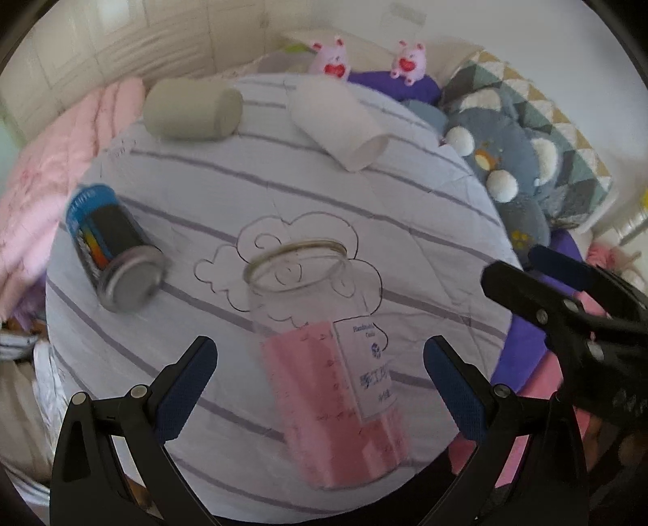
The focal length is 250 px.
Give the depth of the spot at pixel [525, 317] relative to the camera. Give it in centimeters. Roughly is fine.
7 centimeters.
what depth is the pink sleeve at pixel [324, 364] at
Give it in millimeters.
I'd estimate 105 millimeters.
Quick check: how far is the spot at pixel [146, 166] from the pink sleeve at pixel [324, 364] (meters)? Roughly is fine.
Around 0.28 meters, point to point.
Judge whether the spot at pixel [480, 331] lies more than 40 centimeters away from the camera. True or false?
false
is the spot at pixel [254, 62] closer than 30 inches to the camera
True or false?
false
